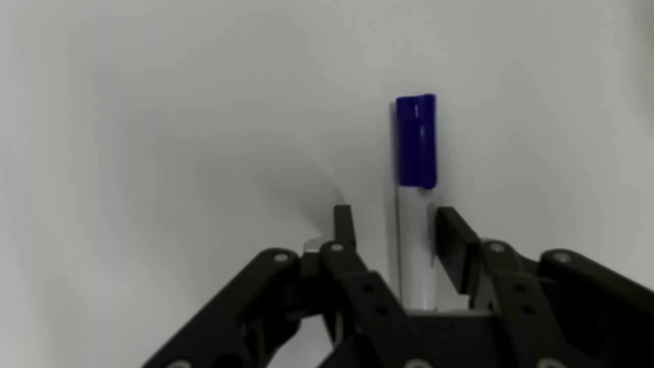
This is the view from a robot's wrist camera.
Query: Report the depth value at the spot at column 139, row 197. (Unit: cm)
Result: roughly 17.0cm
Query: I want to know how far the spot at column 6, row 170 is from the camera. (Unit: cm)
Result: roughly 16.9cm
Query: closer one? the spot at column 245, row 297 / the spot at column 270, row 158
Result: the spot at column 245, row 297
